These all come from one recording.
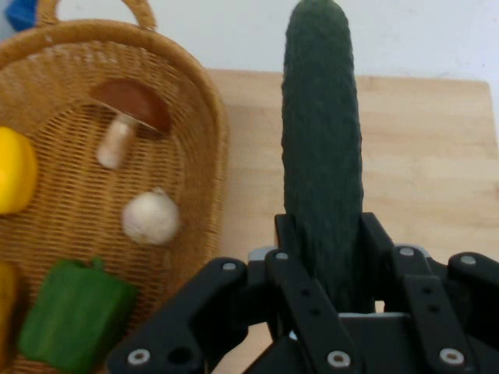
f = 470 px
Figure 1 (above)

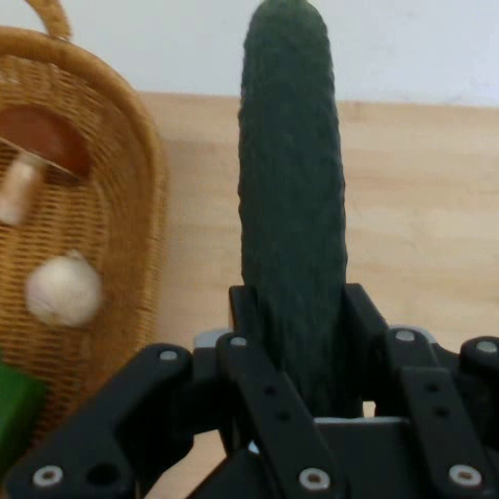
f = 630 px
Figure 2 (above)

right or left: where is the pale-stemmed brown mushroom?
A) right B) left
B) left
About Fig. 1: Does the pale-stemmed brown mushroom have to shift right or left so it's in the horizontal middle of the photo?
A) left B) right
B) right
